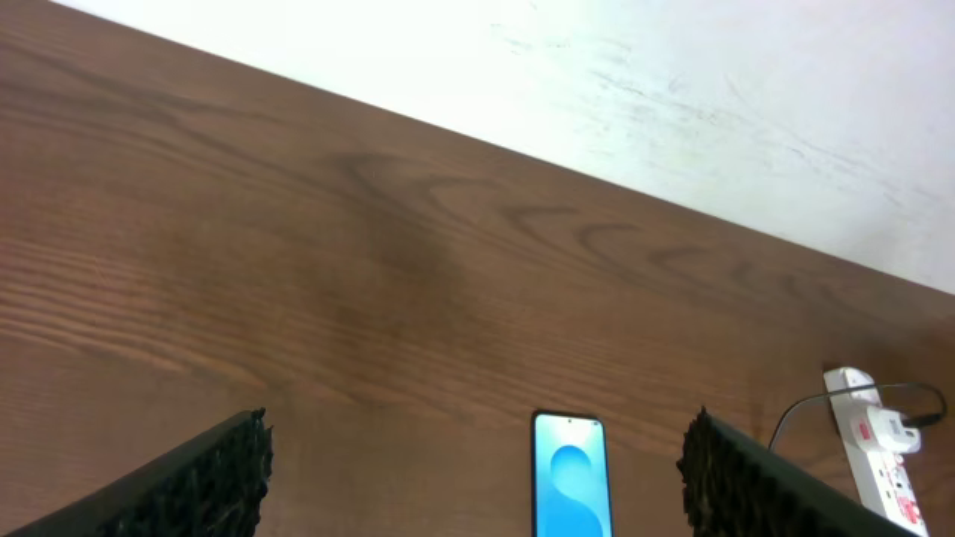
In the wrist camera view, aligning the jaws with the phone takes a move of 82 mm to the right and 275 mm down.
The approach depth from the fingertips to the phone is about 267 mm.
